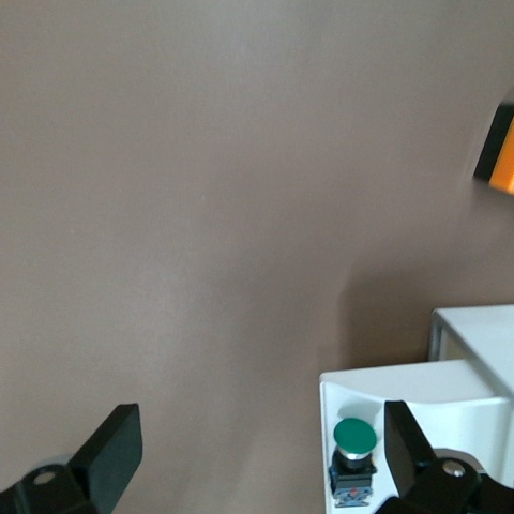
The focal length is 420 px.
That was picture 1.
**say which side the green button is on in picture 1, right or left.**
right

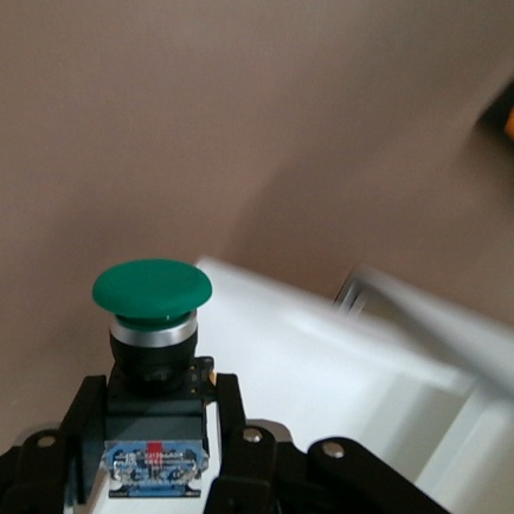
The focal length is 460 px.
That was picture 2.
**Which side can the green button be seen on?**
left

